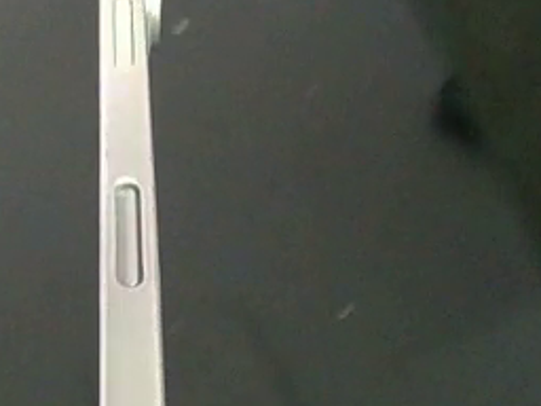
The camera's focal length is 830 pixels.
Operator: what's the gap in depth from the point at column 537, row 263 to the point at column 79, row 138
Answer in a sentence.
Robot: Along the optical axis, the point at column 79, row 138 is offset behind the point at column 537, row 263 by 0.087 metres.
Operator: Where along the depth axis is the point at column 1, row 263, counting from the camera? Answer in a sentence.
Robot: From where the picture was taken, the point at column 1, row 263 is about 0.404 metres away.
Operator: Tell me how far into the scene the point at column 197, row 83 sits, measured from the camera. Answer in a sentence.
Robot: Measured from the camera, the point at column 197, row 83 is 0.494 metres away.
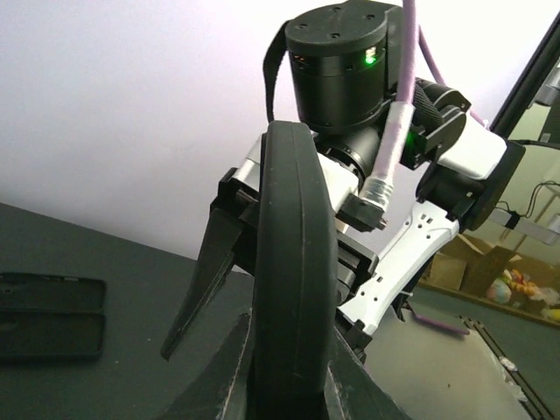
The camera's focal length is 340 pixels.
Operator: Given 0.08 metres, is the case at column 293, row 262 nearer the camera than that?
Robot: Yep.
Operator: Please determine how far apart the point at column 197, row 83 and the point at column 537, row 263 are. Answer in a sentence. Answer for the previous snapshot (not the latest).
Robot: distance from the point at column 197, row 83 to the point at column 537, row 263 is roughly 0.217 metres
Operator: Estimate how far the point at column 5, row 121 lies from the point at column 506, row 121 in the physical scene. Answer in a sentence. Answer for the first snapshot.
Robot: Taking depth into account, the point at column 506, row 121 and the point at column 5, row 121 are 0.319 metres apart.
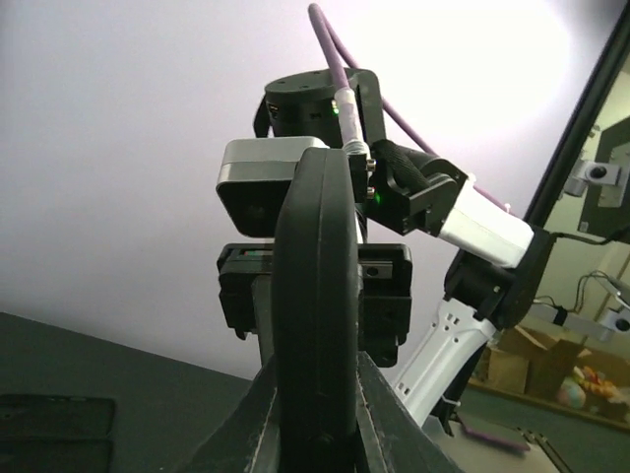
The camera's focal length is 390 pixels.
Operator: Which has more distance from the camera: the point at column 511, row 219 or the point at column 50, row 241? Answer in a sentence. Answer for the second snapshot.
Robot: Of the point at column 50, row 241 and the point at column 511, row 219, the one farther from the camera is the point at column 511, row 219.
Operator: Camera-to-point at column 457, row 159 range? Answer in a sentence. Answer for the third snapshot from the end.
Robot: The point at column 457, row 159 sits 0.432 metres from the camera.
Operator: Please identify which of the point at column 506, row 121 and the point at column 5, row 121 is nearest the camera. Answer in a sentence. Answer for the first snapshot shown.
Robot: For the point at column 506, row 121 versus the point at column 5, row 121, closer to the camera is the point at column 506, row 121.
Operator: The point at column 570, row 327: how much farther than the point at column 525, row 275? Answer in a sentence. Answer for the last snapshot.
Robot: The difference in camera distance, the point at column 570, row 327 minus the point at column 525, row 275, is 0.314 metres.
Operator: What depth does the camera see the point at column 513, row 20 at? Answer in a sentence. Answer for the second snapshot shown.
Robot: By my estimate, the point at column 513, row 20 is 0.609 metres from the camera.
